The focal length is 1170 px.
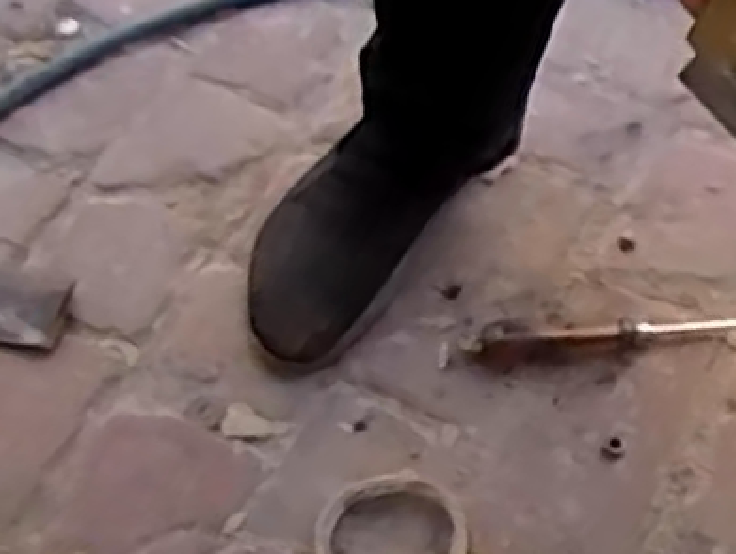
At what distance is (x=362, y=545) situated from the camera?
0.702 meters

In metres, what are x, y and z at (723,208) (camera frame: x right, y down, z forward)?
(0.263, -0.051, 0.855)

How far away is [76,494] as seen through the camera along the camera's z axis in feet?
2.421

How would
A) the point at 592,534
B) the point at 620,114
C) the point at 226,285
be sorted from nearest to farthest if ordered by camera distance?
1. the point at 592,534
2. the point at 226,285
3. the point at 620,114

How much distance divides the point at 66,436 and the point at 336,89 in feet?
1.128

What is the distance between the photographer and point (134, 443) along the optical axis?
758 millimetres

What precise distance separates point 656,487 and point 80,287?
413mm

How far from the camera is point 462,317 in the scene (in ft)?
2.629

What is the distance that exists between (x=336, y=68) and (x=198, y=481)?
0.367 meters

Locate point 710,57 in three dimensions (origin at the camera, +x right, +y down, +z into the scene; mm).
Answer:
(126, -81, 430)

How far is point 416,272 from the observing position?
0.825 m

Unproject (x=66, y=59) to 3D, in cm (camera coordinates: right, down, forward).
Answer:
(-24.4, -17.6, 99.2)

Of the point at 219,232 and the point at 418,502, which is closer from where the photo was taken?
the point at 418,502

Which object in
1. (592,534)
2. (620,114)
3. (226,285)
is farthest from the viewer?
(620,114)

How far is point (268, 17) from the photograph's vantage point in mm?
1005

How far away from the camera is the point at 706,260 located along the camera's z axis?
825mm

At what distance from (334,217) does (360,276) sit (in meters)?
0.043

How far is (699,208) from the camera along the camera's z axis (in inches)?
33.68

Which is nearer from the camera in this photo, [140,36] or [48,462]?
[48,462]

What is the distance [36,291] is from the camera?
0.832 metres

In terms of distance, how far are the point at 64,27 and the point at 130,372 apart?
361 millimetres

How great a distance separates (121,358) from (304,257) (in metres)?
0.144

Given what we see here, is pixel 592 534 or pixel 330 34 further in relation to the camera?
pixel 330 34
